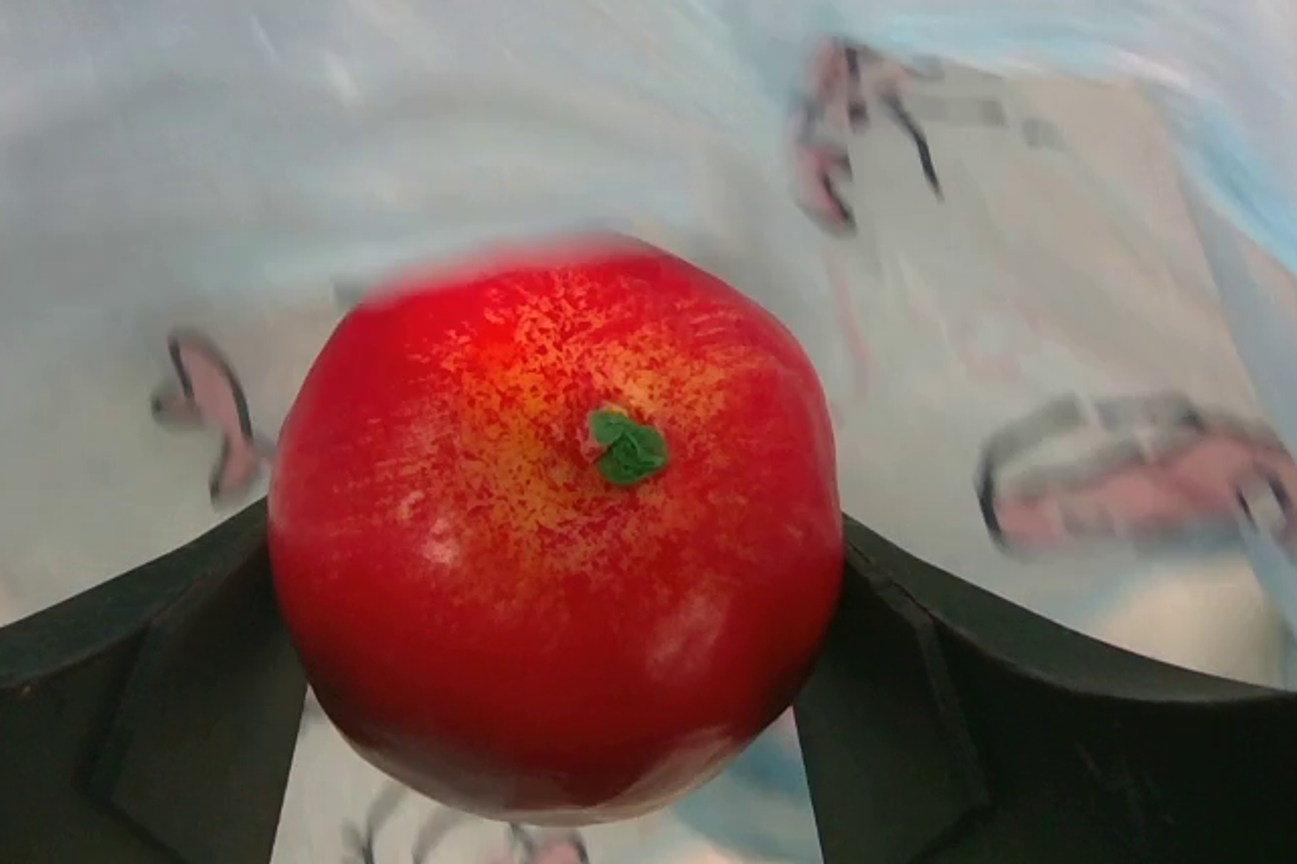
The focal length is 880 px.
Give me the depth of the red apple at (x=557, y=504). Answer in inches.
3.6 inches
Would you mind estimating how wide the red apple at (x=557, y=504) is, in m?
0.067 meters
